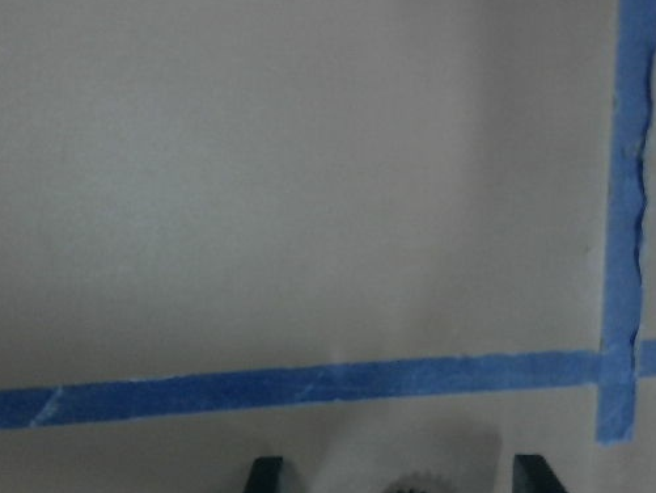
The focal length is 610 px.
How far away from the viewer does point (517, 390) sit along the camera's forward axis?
0.149 meters

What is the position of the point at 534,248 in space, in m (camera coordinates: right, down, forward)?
(0.049, 0.000, 0.142)

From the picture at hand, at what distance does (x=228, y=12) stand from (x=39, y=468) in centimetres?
11.6

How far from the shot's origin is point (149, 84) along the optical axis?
0.435 ft

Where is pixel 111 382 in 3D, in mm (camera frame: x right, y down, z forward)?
(-51, 32, 145)

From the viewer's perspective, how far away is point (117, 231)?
0.454ft

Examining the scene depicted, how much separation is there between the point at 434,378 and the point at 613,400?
47 millimetres

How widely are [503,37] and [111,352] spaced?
0.114m

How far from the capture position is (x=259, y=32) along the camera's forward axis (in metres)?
0.131

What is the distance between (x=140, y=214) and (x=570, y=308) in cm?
10.4

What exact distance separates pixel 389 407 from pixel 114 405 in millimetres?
66

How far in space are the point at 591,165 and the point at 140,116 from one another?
0.102 meters

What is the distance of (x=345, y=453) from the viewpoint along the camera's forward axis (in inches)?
5.93

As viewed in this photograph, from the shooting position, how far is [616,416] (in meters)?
0.151

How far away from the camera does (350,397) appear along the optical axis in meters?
0.148

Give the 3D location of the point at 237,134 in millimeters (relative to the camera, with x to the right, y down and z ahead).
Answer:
(-20, -25, 135)

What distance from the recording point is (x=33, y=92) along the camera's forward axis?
13.2 centimetres

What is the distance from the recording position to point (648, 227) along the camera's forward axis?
142 millimetres
